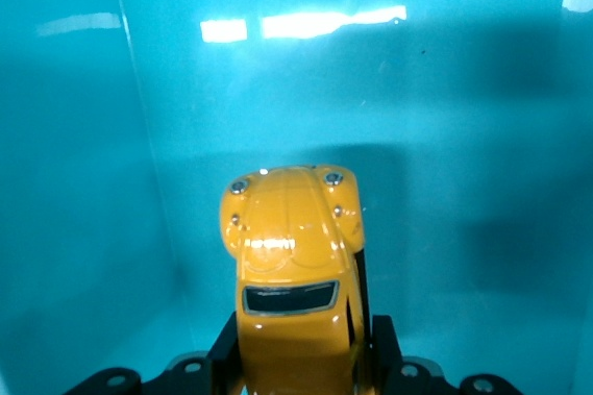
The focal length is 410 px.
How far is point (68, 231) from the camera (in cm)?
15.7
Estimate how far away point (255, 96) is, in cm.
18.8
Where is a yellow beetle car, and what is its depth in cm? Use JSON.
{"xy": [294, 287], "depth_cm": 12.3}
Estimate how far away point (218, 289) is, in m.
0.23
